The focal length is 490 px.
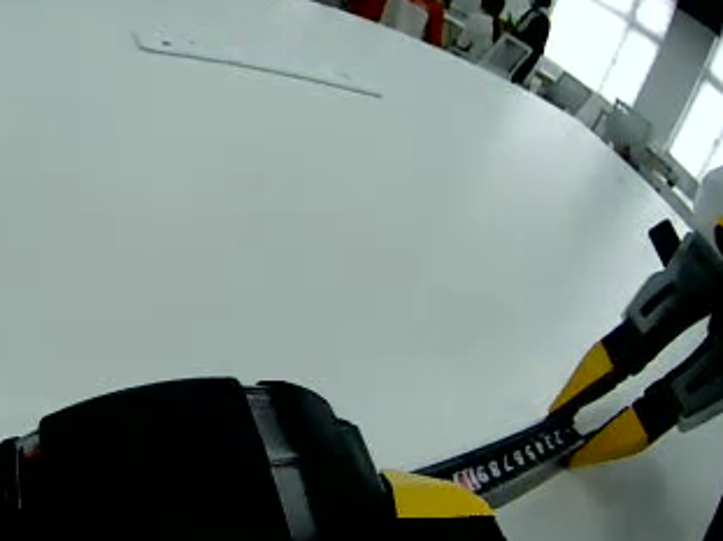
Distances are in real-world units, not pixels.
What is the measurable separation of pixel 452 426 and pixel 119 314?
0.518 feet

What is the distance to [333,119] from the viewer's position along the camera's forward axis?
0.438 meters

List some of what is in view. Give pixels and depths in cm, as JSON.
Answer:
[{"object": "case", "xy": [184, 537], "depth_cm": 5.8}]

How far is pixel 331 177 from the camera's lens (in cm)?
34.6

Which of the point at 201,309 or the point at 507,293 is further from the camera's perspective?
the point at 507,293

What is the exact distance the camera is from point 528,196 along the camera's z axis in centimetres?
54.4

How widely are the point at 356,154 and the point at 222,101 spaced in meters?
0.119

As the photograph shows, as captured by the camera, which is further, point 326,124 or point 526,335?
point 326,124

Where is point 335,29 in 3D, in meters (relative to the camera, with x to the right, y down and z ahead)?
(-0.024, -0.425, 0.806)

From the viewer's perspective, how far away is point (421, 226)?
1.168 ft

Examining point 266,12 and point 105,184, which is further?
point 266,12

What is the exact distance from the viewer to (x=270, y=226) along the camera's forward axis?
0.270 meters

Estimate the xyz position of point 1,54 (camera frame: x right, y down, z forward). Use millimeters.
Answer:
(-271, -174, 282)

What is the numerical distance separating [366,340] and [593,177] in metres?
0.790

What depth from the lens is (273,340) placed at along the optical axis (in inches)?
8.29

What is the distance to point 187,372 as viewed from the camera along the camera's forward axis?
177 millimetres

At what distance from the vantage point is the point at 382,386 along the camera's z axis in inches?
8.73

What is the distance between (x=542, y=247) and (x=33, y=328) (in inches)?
16.51
